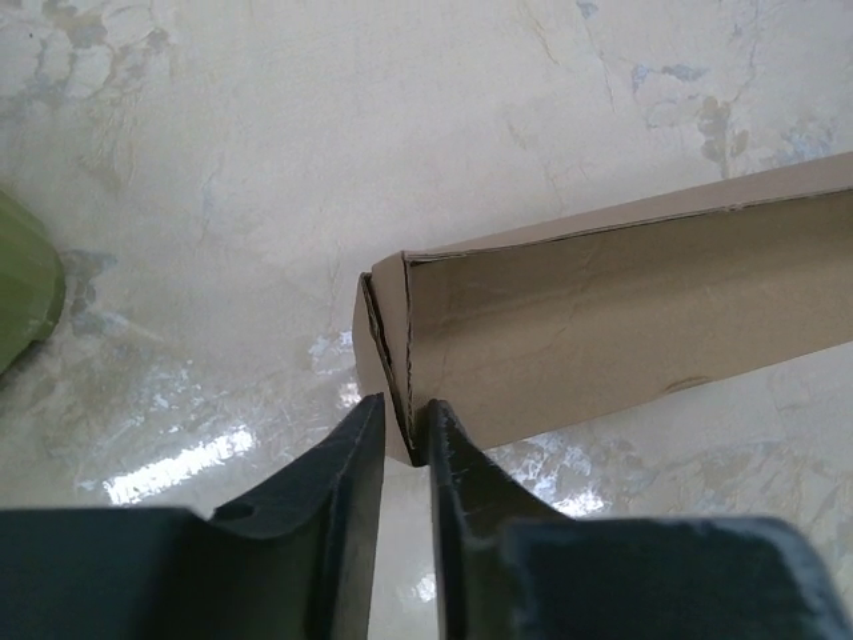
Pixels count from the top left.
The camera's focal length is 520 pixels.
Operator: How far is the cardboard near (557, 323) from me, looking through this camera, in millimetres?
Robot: approximately 164mm
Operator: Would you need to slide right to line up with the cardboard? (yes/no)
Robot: yes
